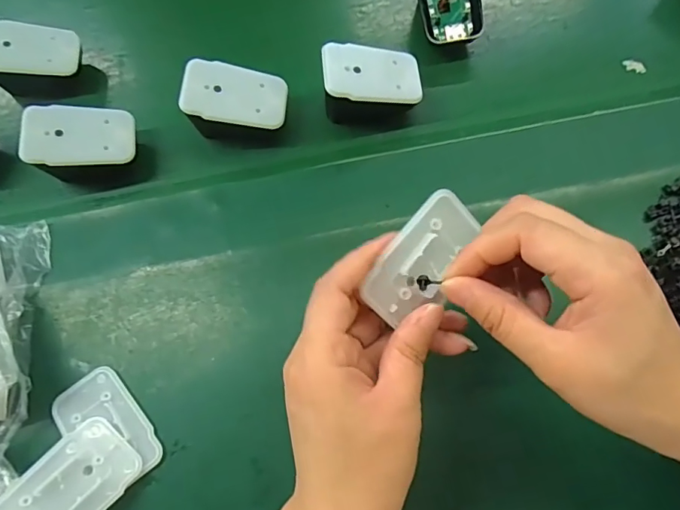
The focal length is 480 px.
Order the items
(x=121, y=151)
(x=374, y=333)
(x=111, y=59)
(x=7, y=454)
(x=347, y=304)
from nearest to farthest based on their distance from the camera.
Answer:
(x=347, y=304) < (x=374, y=333) < (x=7, y=454) < (x=121, y=151) < (x=111, y=59)

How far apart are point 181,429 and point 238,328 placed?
0.068 meters

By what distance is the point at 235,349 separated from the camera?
0.302 metres

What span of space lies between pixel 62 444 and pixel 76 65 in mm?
262

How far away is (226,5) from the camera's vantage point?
0.810m

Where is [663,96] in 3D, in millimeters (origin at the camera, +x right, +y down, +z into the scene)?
(235, -115, 350)

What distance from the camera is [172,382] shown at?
11.57 inches

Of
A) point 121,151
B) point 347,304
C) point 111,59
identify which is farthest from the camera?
point 111,59

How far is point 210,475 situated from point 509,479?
17.6 centimetres

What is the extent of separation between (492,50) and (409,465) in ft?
1.005

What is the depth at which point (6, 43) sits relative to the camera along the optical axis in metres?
0.336

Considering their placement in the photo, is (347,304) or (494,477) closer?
(347,304)

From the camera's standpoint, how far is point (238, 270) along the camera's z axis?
0.315m

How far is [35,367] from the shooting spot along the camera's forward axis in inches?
11.54

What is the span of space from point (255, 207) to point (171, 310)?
0.089 meters

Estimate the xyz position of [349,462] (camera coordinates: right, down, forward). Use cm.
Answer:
(0.4, 8.3, 19.1)

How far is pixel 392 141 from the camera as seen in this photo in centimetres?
34.7

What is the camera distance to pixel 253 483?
0.286m

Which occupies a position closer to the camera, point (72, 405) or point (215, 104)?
point (72, 405)

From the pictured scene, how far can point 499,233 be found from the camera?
205mm

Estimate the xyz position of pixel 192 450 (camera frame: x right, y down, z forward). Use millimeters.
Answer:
(-87, 115, 283)

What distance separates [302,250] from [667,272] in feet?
0.780
